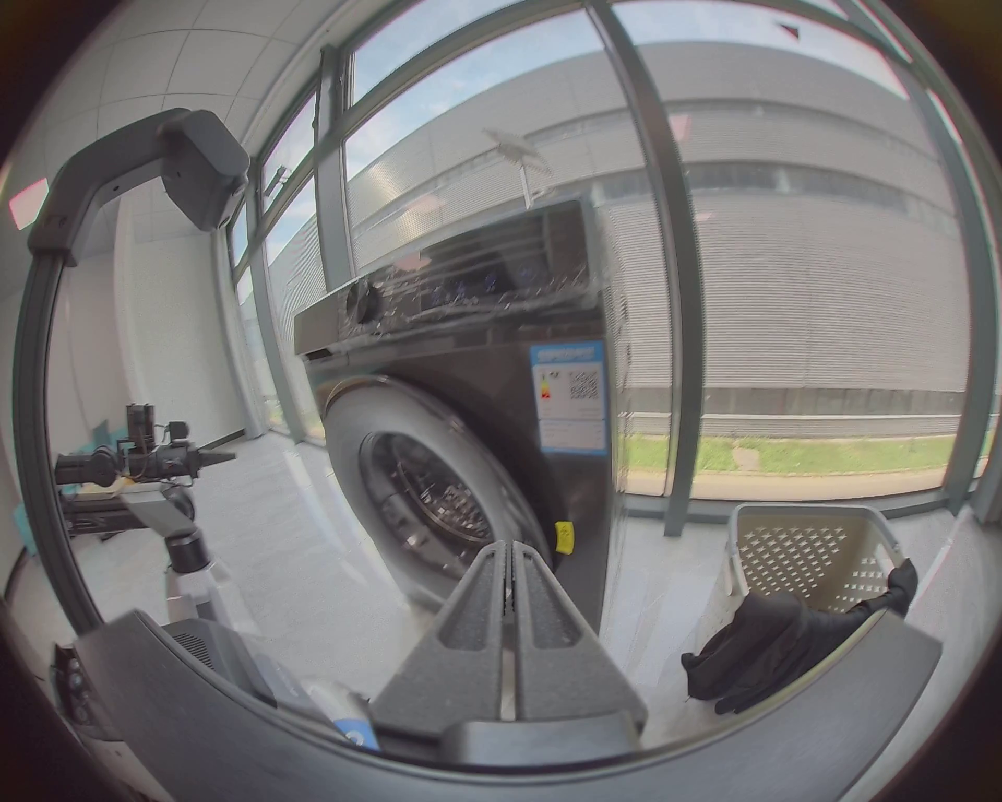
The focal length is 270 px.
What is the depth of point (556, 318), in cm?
22.2
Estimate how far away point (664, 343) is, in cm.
72.4
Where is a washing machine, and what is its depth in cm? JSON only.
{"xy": [457, 366], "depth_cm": 28.9}
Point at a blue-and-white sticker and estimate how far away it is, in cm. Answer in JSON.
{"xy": [569, 372], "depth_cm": 23.4}
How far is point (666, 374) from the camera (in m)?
0.74
